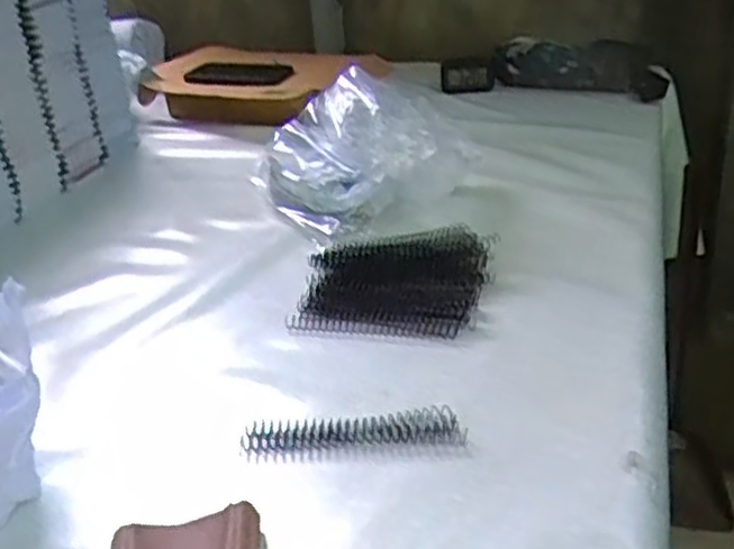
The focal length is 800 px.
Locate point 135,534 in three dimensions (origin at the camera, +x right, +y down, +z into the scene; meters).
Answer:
(-0.141, 0.159, 0.485)

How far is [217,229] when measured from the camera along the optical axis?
930 millimetres

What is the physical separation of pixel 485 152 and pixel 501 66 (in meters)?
0.333

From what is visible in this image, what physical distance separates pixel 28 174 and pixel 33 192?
0.025 m

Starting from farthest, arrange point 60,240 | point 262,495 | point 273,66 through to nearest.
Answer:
point 273,66 > point 60,240 > point 262,495

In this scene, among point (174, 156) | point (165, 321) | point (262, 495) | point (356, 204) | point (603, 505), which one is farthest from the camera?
point (174, 156)

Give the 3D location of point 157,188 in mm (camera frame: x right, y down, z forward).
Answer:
(-298, -123, 1128)

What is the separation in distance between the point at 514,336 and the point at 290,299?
0.711 ft

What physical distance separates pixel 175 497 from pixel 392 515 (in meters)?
0.156

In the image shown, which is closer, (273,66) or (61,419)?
(61,419)

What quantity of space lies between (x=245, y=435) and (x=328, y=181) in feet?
1.269

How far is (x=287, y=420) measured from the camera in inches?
22.53

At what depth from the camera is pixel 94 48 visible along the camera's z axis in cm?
116.3

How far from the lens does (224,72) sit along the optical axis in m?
1.400

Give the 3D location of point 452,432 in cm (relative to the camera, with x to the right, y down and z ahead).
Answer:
(6.0, 11.2, 56.1)

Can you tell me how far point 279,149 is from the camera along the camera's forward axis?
93.8cm

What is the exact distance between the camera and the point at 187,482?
1.853ft

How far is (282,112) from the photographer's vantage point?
121.9 centimetres

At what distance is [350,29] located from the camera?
68.08 inches

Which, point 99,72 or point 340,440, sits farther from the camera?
point 99,72

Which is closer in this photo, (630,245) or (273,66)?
(630,245)

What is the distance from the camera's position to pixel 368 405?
1.999ft

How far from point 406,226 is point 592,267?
0.770 ft
